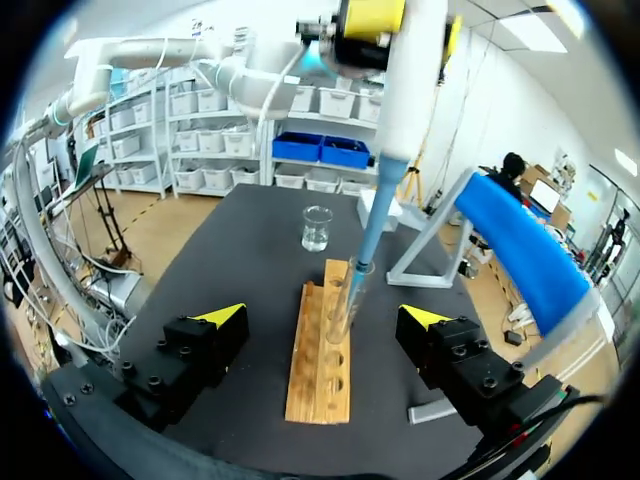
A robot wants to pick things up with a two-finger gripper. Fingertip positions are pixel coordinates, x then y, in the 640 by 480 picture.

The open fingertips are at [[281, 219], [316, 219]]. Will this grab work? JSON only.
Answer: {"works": false, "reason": "finger_hits_object"}

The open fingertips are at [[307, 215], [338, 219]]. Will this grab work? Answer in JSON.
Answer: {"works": false, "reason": "slips"}

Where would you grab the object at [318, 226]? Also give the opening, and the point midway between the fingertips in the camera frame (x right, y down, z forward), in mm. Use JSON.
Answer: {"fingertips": [[297, 223], [334, 227]], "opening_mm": 83, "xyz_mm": [-18, -18, 470]}

